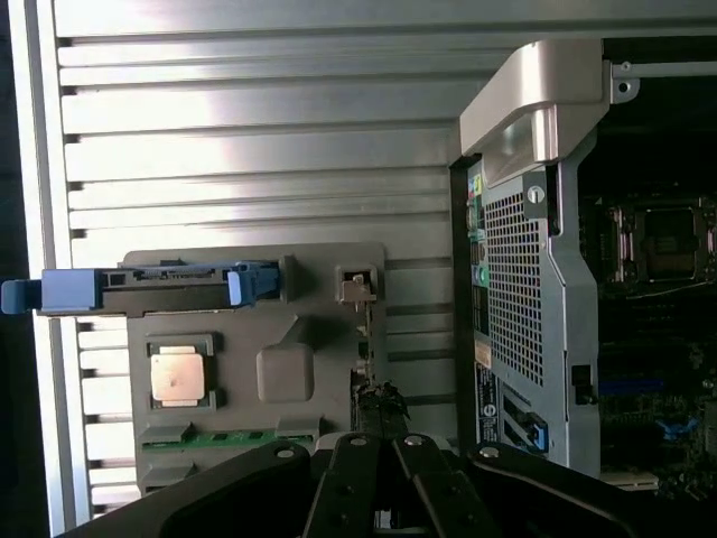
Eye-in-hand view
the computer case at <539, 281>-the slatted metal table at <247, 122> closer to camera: the computer case
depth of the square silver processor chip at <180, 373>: 35.5 centimeters
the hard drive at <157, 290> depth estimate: 22.1 centimeters
